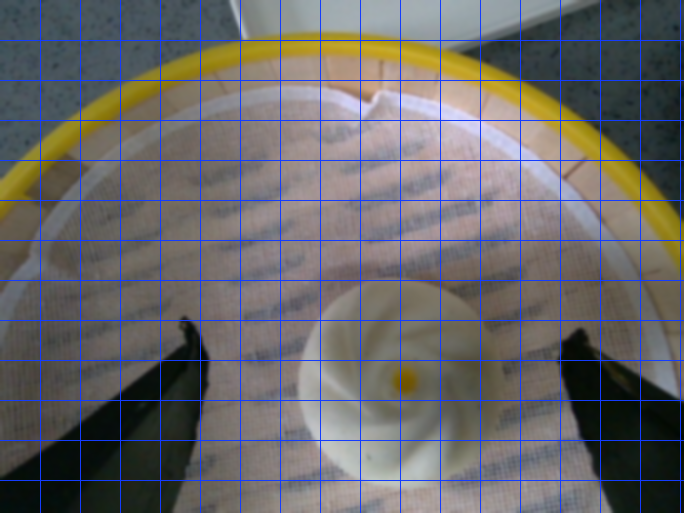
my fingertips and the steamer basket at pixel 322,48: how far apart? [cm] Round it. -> I'd put it at 9 centimeters.
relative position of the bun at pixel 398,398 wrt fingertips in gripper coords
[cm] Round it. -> The move is 0 centimeters to the right, 1 centimeter down and 0 centimeters back.
